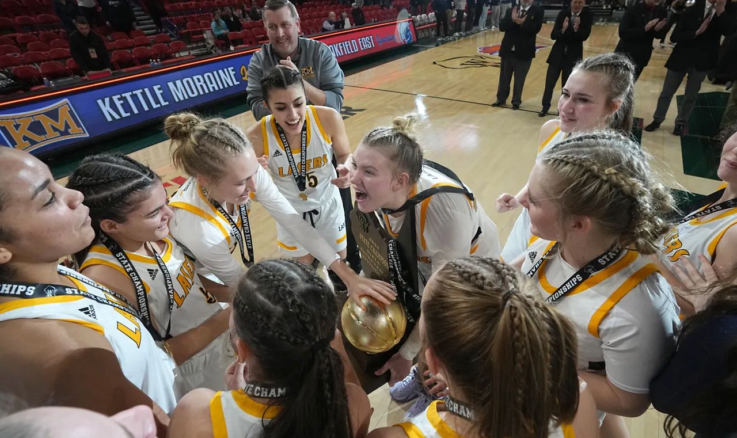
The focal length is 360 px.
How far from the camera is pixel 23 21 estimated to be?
26.1 ft

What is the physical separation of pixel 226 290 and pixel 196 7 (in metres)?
12.1

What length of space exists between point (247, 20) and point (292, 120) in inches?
414

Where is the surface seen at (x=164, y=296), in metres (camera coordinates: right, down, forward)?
(-0.85, 0.33, 1.50)

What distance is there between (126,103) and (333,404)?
653 cm

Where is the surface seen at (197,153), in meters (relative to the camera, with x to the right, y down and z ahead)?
(-0.83, -0.31, 1.73)

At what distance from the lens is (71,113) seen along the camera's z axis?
5.08 m

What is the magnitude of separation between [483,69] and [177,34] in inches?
337

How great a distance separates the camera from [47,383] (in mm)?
917

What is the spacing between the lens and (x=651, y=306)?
1070 mm

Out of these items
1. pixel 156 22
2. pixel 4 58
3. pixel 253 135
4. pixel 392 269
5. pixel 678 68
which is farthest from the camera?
pixel 156 22

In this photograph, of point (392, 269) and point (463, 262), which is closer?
point (463, 262)

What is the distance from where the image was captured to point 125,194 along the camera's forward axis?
4.45ft

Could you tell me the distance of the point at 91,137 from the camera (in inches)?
210

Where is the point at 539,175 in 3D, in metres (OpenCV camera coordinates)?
(0.62, -0.16, 1.30)

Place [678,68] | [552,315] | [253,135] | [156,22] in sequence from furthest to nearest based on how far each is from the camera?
[156,22] → [678,68] → [253,135] → [552,315]

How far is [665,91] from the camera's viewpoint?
17.5 feet

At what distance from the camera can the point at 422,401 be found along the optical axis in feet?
6.67

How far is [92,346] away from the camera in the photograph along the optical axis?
1.01 metres

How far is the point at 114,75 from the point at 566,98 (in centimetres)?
659

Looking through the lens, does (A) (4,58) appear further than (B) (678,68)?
Yes

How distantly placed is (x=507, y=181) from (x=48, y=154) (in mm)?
6161

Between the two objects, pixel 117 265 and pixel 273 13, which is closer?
pixel 117 265
